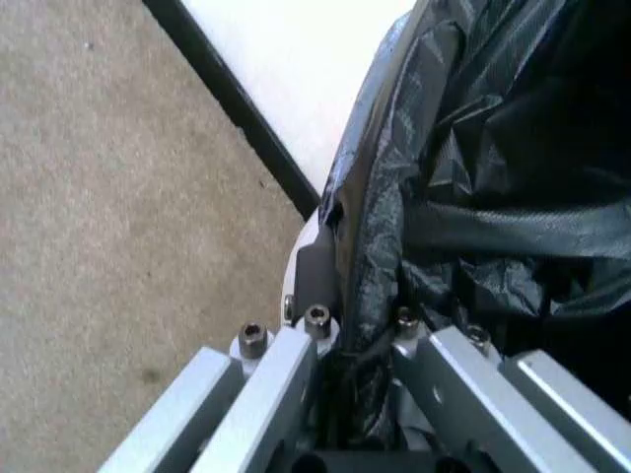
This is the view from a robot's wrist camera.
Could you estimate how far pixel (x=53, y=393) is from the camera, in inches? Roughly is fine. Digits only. 12
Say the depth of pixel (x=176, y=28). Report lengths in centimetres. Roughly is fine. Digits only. 51
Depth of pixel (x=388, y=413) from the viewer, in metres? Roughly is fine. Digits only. 0.10
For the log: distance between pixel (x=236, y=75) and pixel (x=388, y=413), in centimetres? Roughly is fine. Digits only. 50
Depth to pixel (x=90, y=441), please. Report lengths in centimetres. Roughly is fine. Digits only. 32
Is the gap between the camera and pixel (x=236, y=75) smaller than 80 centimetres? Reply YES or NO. YES.
